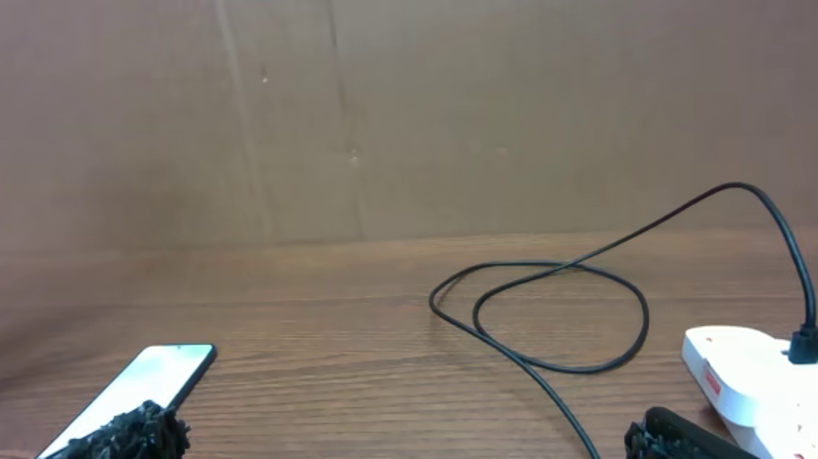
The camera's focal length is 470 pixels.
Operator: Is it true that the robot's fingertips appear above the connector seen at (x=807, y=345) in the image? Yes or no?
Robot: No.
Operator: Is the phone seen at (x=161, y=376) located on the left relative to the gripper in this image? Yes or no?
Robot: Yes
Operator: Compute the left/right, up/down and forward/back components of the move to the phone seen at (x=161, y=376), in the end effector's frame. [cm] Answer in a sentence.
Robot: Go 22.1 centimeters left, 19.2 centimeters down and 25.5 centimeters forward.
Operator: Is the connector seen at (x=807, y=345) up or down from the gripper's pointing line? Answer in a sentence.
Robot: Shift down.
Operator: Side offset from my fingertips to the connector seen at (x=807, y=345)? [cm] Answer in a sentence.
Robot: My estimate is 22.5 centimeters right.
